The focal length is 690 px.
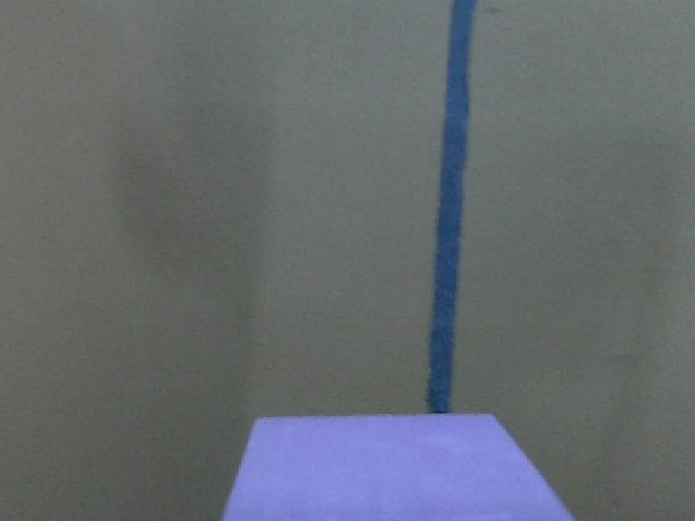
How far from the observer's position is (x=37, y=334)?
0.295 metres

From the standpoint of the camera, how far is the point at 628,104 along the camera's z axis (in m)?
0.268

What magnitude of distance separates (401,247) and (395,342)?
0.039 metres

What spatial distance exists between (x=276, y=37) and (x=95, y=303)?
13.6cm

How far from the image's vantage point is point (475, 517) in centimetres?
12.0

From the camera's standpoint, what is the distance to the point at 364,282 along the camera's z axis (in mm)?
281

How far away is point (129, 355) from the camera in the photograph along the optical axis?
0.958 ft

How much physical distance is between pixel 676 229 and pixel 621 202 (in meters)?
0.023

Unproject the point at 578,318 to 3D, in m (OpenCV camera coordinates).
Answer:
(0.091, 0.023, 0.275)

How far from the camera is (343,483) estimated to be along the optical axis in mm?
132

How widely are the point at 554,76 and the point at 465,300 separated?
0.310 ft

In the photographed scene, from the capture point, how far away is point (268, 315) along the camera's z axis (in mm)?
286

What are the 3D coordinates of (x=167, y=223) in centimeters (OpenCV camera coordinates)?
(-7.6, -1.6, 28.7)

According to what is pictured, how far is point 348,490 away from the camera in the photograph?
129 mm

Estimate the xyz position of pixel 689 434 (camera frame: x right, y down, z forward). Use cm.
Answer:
(13.4, 6.8, 27.5)

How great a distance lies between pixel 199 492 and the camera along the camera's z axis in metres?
0.294

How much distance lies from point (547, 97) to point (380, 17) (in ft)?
0.239

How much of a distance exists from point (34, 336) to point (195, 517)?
0.105m
